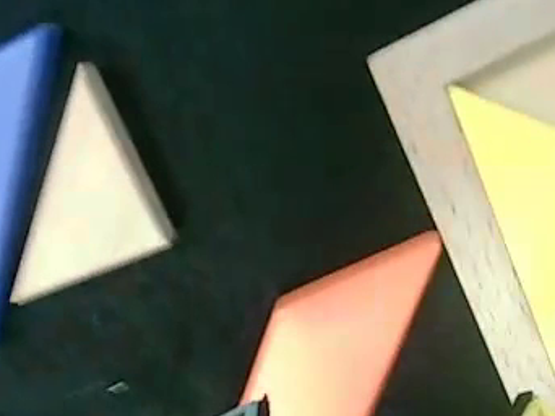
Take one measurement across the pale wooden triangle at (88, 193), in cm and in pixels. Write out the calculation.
Actual span ~ 2.3 cm
Edges: (44, 181), (168, 216)
Apparent span = sqrt((168 - 44)**2 + (216 - 181)**2) = 129 px
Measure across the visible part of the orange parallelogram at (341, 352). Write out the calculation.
Actual span ~ 2.7 cm
Edges: (269, 321), (390, 373)
Apparent span = sqrt((390 - 269)**2 + (373 - 321)**2) = 132 px
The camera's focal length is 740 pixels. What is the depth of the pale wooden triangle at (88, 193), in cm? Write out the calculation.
Depth = focal length * actual span / apparent span = 740 * 2.3 / 129 = 13.2 cm
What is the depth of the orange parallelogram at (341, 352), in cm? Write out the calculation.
Depth = focal length * actual span / apparent span = 740 * 2.7 / 132 = 15.1 cm
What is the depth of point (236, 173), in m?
0.14
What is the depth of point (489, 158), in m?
0.13
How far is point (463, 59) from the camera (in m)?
0.13
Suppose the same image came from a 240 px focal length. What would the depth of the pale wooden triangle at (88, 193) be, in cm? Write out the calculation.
Depth = focal length * actual span / apparent span = 240 * 2.3 / 129 = 4.3 cm
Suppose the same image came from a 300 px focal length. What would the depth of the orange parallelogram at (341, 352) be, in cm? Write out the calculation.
Depth = focal length * actual span / apparent span = 300 * 2.7 / 132 = 6.1 cm
